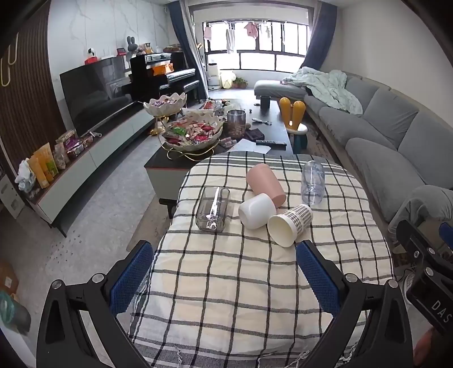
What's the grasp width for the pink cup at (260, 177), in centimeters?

I'd put it at 6.5 cm.

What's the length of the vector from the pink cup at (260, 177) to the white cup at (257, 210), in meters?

They're about 0.103 m apart.

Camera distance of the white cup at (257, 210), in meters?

0.353 m, roughly.

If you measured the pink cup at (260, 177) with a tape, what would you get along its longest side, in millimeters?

I make the pink cup at (260, 177) about 118 mm.

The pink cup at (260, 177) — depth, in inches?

Approximately 16.6 in.

